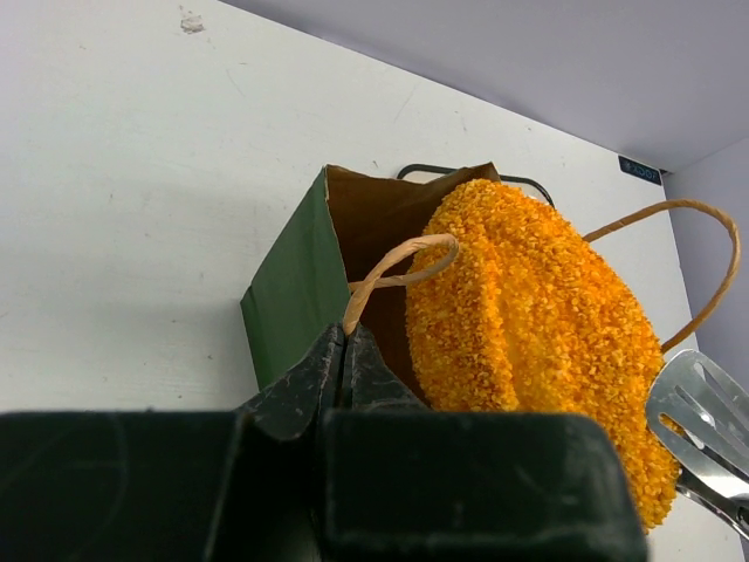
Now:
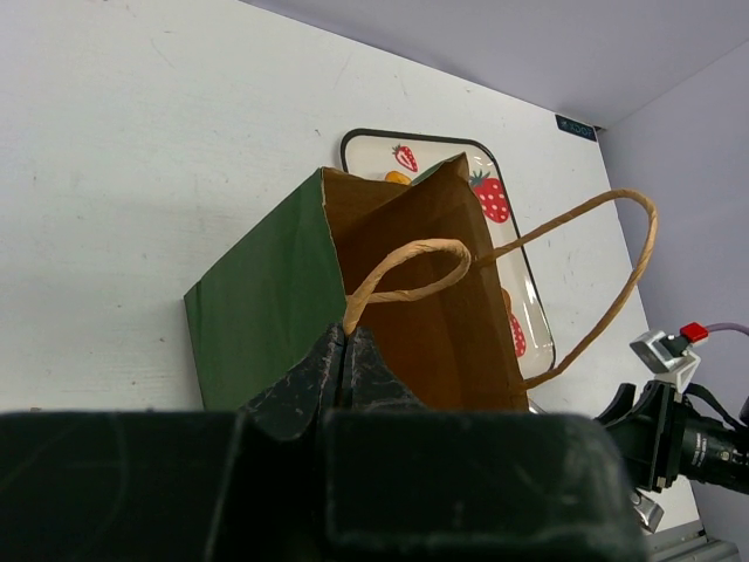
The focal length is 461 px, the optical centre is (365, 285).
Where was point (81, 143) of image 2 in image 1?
[155, 165]
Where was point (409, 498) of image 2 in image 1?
on the gripper
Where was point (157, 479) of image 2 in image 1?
on the gripper
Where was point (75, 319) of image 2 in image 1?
[134, 330]
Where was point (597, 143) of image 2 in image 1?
[662, 186]
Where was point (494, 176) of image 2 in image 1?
hidden
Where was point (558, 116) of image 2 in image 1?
[621, 157]
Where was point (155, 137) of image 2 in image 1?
[222, 162]
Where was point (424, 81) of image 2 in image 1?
[484, 117]
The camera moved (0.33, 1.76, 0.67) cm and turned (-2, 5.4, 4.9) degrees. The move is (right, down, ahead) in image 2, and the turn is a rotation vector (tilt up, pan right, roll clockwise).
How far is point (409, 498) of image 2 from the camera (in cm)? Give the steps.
Same point in image 1: it moves with the camera, so can't triangulate
Estimated depth: about 3.0 cm
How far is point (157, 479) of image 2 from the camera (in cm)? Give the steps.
Same point in image 1: it moves with the camera, so can't triangulate
Estimated depth: about 3.1 cm
